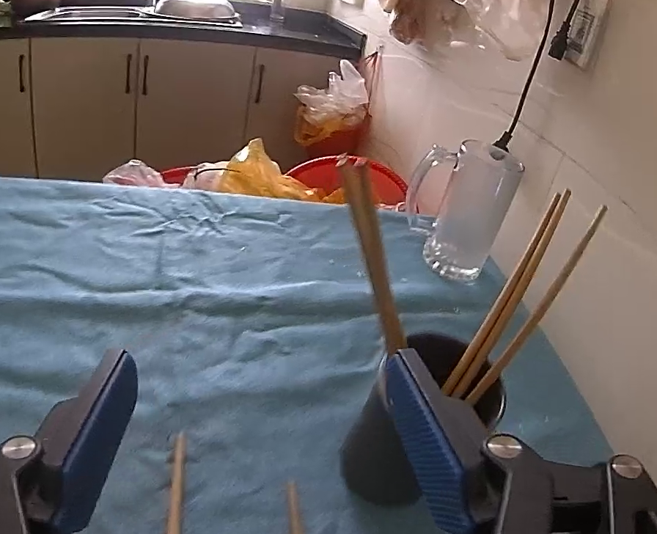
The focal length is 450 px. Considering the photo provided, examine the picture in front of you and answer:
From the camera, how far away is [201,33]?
1.201 meters

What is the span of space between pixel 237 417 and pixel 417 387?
0.236 meters

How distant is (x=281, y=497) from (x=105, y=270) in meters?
0.265

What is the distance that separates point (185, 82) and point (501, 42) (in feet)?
3.340

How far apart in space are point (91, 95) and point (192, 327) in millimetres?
1215

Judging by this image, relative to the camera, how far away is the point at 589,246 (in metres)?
0.547

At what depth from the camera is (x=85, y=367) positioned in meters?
0.303

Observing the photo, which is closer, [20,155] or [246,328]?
[246,328]

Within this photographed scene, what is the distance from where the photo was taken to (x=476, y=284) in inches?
20.99

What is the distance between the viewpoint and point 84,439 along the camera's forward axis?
76 mm

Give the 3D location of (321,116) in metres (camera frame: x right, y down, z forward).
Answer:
(-0.013, -0.419, 1.219)

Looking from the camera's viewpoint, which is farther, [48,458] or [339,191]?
[339,191]

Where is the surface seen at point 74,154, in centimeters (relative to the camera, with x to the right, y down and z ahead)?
(-85.4, -37.9, 131.8)

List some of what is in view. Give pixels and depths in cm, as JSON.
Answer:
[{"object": "wrinkled blue tablecloth", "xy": [120, 308], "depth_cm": 36.1}]

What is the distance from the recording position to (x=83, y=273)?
379mm

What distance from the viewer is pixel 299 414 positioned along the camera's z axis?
0.329 metres

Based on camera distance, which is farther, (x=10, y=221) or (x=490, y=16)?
(x=490, y=16)

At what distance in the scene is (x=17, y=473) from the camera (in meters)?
0.061
